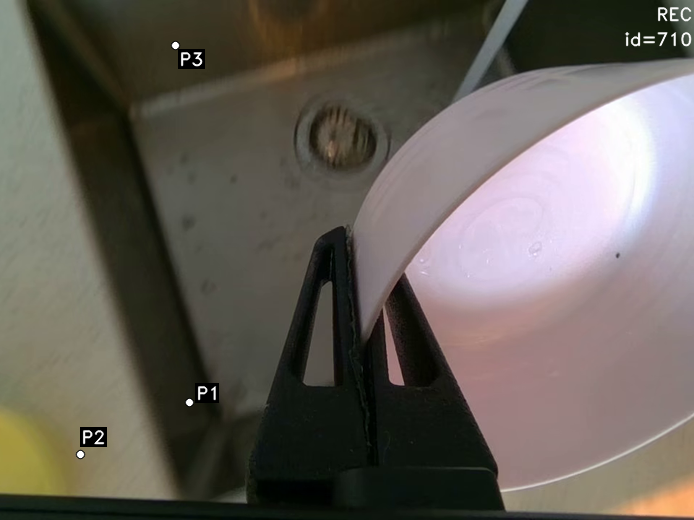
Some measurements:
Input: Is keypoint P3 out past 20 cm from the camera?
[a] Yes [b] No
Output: [a]
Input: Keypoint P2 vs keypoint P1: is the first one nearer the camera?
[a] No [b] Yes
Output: [b]
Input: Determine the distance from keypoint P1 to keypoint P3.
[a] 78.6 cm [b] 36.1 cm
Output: [b]
